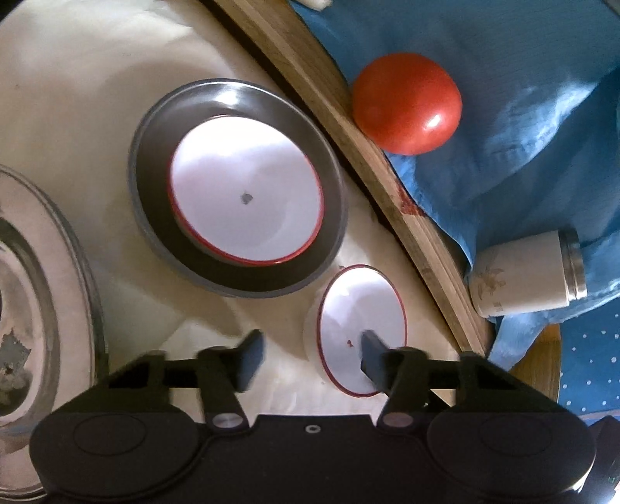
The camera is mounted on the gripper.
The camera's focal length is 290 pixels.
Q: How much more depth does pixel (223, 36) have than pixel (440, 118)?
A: Pixel (223, 36) sits 3.6 cm further back.
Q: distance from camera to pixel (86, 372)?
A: Estimated at 9.0 cm.
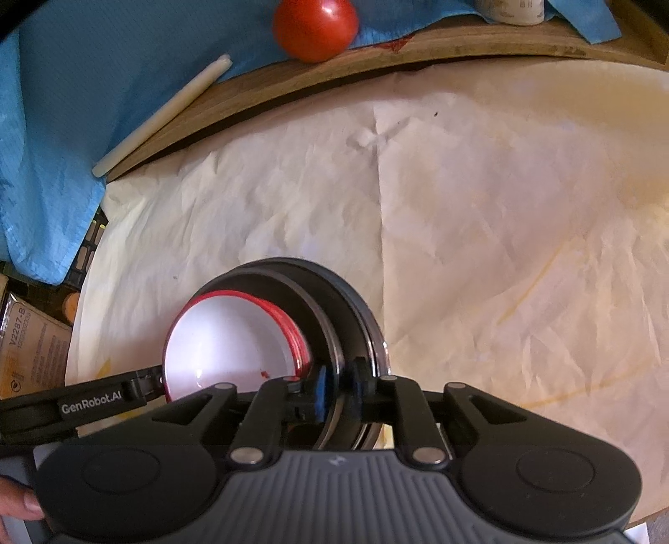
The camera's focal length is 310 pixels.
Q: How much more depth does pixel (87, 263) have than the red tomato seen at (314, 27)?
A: Pixel (87, 263) sits 18.3 cm further back.
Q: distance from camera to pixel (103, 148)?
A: Estimated at 29.4 cm.
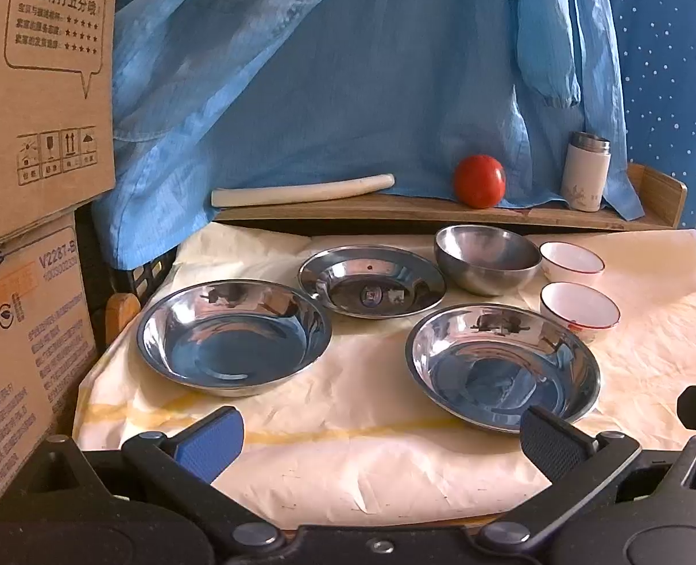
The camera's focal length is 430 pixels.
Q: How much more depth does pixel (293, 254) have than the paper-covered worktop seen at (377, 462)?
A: Pixel (293, 254) sits 29.1 cm further back.
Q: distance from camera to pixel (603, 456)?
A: Estimated at 7.9 cm.
